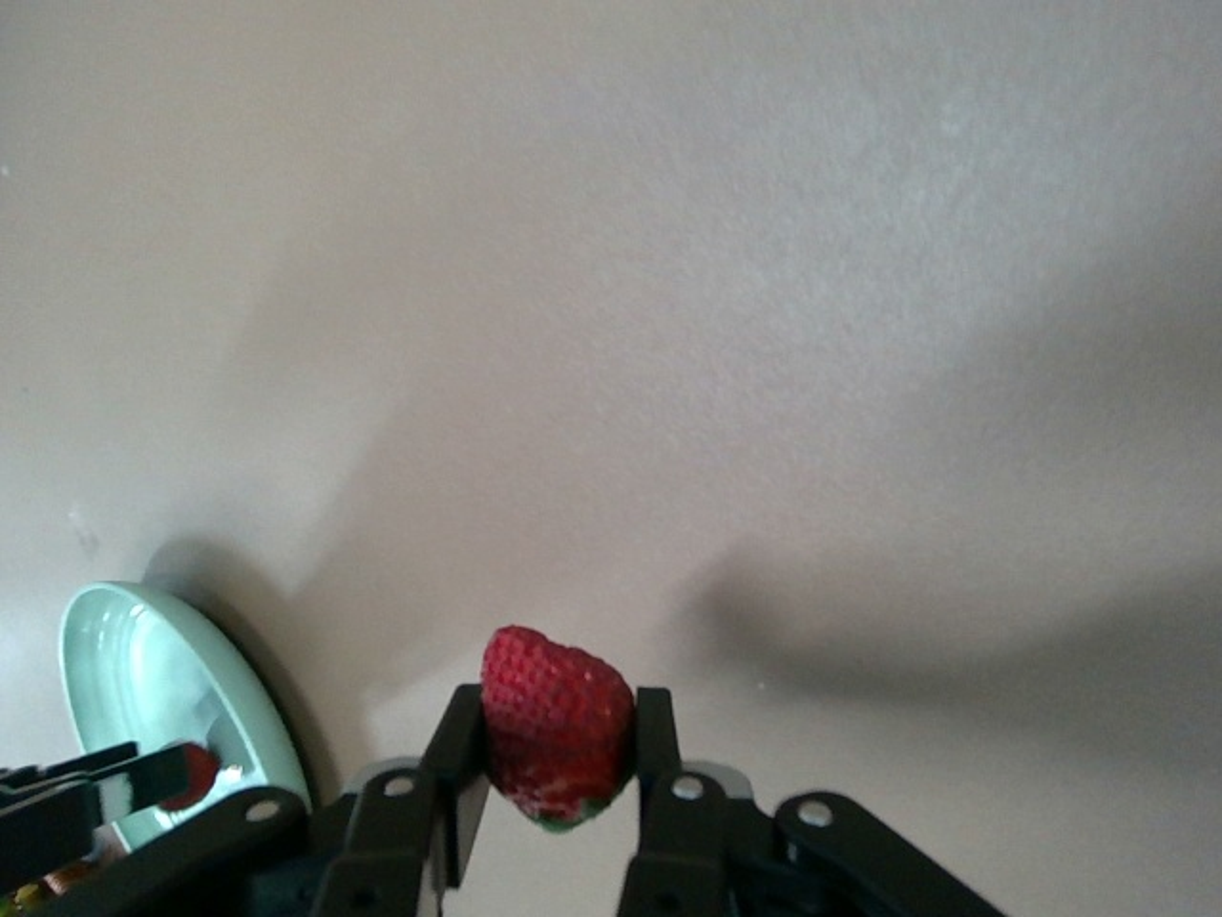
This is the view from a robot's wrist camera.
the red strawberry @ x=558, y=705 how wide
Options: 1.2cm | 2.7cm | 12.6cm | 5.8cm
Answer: 2.7cm
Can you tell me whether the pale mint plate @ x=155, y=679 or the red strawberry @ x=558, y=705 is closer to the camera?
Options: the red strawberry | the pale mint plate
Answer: the red strawberry
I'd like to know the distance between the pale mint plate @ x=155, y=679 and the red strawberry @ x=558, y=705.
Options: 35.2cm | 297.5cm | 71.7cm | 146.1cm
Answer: 35.2cm
